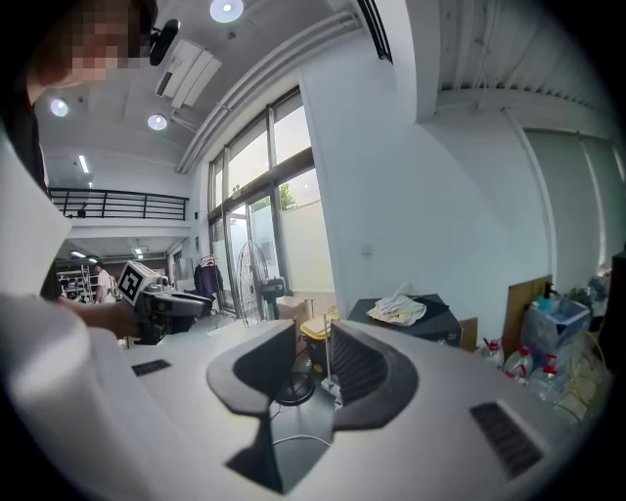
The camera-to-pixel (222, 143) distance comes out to 305 cm.
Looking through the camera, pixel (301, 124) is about 204 cm away.
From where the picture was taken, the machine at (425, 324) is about 56 cm away.
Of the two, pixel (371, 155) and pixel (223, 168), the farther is pixel (223, 168).
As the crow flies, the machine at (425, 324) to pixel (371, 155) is 146 cm.
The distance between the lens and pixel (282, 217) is 229 cm.
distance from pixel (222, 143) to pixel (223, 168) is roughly 80 cm
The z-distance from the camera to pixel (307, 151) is 186 cm.
